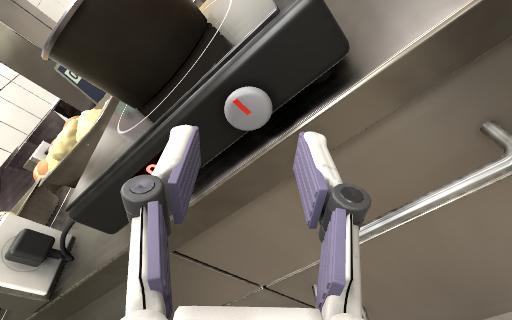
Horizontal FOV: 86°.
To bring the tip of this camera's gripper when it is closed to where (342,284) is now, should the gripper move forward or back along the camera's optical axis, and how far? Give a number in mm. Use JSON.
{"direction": "back", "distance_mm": 61}

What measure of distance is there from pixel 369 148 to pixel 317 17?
11.6 cm

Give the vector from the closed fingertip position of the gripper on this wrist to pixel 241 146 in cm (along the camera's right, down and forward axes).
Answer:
(-0.8, -1.3, 9.5)

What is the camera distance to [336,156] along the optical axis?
231 millimetres

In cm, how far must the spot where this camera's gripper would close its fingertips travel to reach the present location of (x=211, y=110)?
7.6

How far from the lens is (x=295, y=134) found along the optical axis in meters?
0.197

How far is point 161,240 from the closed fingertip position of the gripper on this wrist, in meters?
0.063

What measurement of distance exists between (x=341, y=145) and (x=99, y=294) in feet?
1.099

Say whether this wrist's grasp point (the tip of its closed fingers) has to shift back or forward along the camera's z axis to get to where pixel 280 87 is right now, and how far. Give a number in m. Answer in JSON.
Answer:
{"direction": "forward", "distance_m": 0.054}

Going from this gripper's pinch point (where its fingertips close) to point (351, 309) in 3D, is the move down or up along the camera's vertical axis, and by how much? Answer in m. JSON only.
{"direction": "down", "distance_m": 0.041}

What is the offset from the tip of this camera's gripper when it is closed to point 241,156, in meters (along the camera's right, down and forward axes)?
(-0.008, -0.004, 0.086)

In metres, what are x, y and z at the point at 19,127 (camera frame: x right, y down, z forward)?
(-1.662, -0.228, 1.922)

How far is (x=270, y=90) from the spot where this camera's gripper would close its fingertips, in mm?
75

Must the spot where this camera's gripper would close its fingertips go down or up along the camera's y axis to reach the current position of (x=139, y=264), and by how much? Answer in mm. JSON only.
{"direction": "down", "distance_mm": 28}

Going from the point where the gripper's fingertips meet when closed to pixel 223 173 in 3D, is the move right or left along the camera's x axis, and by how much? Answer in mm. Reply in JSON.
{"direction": "left", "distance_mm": 23}

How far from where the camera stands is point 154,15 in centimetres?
21.8

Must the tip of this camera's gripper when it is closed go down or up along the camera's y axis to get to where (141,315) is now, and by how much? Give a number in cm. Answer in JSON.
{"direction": "down", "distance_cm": 3.5}

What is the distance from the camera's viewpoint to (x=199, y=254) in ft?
1.033

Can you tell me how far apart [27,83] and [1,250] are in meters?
2.475

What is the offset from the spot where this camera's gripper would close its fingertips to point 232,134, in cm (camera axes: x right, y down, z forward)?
(-1.4, -2.1, 7.7)
